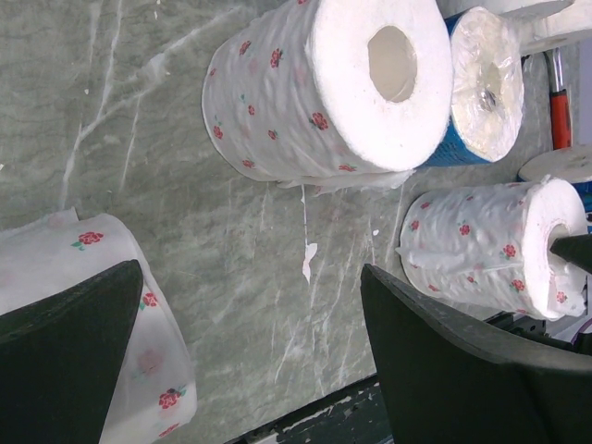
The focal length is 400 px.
Prompt: How far is pixel column 501, row 86 located from pixel column 415, row 420?
[A] 5 inches
[B] 11 inches
Response: B

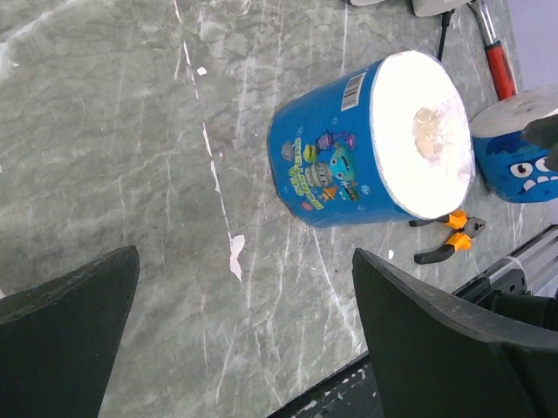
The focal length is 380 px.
Prompt: How far is pixel column 214, row 374 located from pixel column 318, row 293?
[A] 4 inches
[B] 7 inches
[C] 13 inches
[D] 2 inches
Response: A

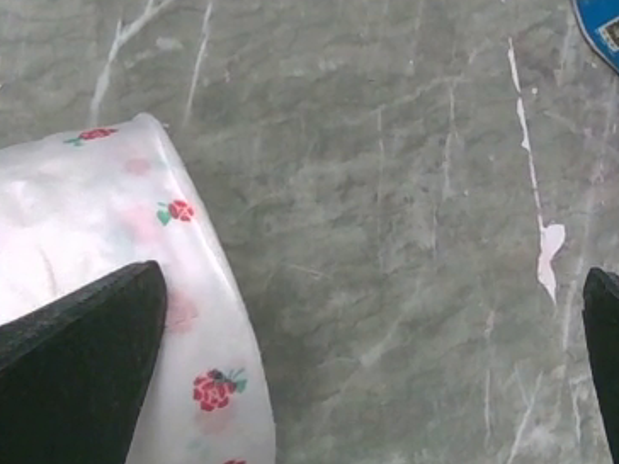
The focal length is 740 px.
Prompt: How far is pixel column 461, row 2 located from pixel column 19, row 289?
[A] 3 inches
[B] 9 inches
[C] 5 inches
Response: B

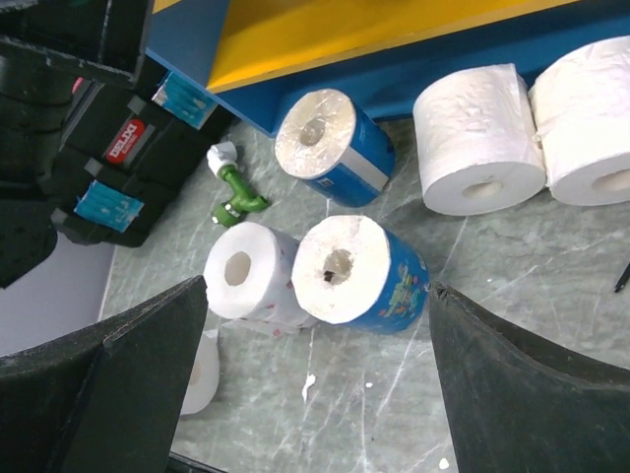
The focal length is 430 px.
Prompt: How far is pixel column 237, row 276 located from pixel column 207, row 271?
[A] 2 inches
[B] 4 inches
[C] 8 inches
Response: A

